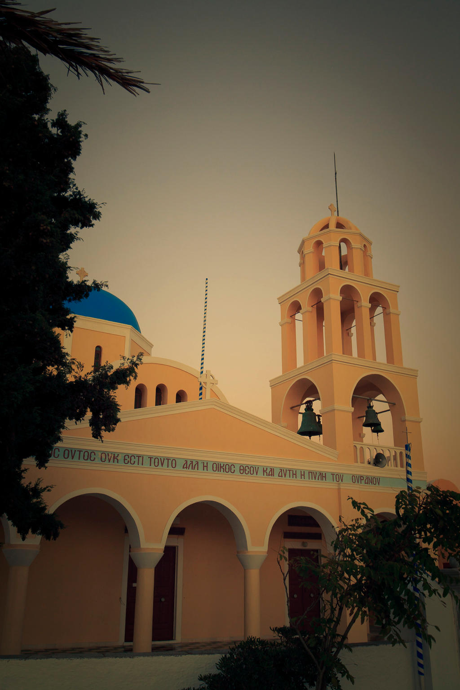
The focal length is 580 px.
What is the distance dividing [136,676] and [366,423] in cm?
750

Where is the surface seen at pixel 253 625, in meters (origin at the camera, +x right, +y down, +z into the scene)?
(0.43, 5.27, 10.84)

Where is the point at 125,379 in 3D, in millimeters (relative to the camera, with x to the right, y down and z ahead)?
(-1300, 429, 7152)

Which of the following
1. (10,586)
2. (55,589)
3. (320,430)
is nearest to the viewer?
(10,586)

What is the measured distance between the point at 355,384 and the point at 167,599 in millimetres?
6358

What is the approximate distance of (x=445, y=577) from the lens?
682 cm

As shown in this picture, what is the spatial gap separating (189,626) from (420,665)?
5038 mm

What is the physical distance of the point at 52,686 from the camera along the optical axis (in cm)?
732

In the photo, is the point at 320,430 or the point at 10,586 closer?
the point at 10,586

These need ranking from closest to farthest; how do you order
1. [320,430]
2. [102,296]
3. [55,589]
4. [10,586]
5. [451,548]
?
[451,548] < [10,586] < [55,589] < [320,430] < [102,296]

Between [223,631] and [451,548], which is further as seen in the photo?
[223,631]

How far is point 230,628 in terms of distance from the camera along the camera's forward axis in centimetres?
1277

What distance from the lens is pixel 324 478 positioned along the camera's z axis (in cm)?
1247

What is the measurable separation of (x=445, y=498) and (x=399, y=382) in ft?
24.2

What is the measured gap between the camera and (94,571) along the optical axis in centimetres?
1179

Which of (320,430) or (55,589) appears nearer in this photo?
(55,589)

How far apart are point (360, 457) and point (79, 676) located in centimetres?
788

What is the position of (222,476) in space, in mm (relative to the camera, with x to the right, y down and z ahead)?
(-146, 2589, 11391)

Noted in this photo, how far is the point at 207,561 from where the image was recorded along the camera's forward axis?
1306 centimetres

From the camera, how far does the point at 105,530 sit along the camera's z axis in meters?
12.2

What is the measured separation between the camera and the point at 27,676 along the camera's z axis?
7289mm

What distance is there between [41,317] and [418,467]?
10.5 metres

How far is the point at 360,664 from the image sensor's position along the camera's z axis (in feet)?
30.2
